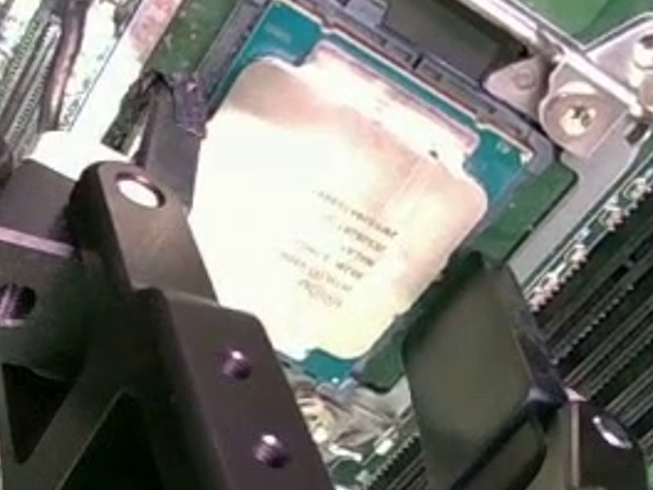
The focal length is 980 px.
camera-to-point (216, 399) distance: 8 centimeters.
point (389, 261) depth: 16 centimeters.
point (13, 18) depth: 14 centimeters.
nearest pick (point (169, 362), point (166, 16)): Point (169, 362).
